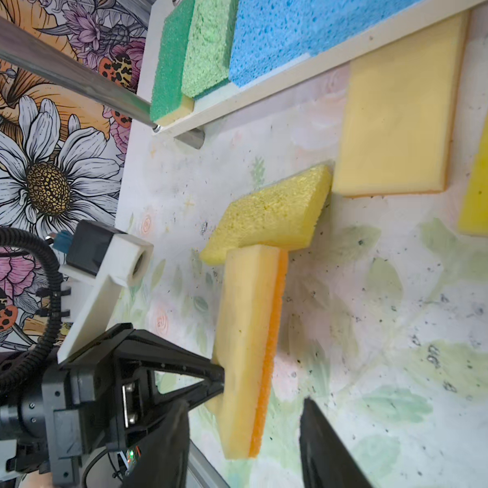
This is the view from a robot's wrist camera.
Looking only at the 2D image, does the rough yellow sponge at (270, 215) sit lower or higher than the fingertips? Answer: In the 2D image, the rough yellow sponge at (270, 215) appears higher than the fingertips.
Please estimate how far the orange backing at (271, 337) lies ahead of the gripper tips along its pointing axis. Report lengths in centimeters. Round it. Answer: The orange backing at (271, 337) is 8 centimeters ahead.
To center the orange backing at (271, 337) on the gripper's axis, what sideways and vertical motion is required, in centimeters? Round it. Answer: Shift 2 centimeters to the right and 4 centimeters down.
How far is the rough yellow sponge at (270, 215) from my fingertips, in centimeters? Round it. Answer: That's about 17 centimeters.
